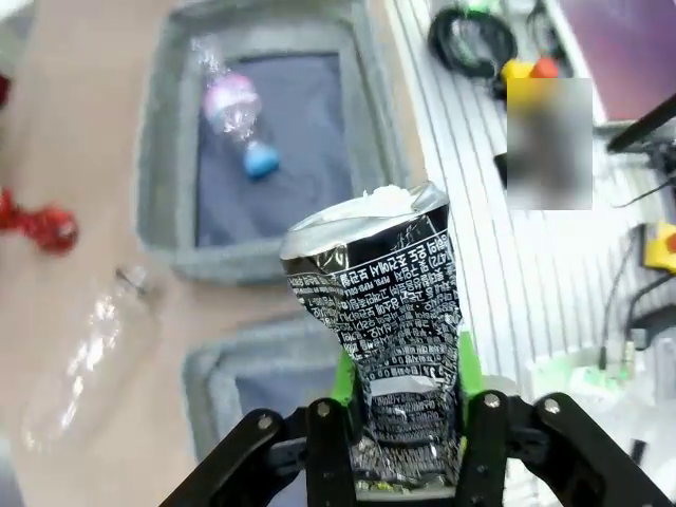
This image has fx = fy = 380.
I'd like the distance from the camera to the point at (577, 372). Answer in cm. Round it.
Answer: About 47 cm.
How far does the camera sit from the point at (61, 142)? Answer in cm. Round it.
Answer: About 40 cm.
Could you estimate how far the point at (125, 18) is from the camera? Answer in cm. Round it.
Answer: About 43 cm.
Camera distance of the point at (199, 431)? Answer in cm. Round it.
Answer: About 29 cm.
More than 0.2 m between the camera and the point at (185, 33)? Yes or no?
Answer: Yes.
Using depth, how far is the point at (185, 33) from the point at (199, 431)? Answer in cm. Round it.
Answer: About 41 cm.
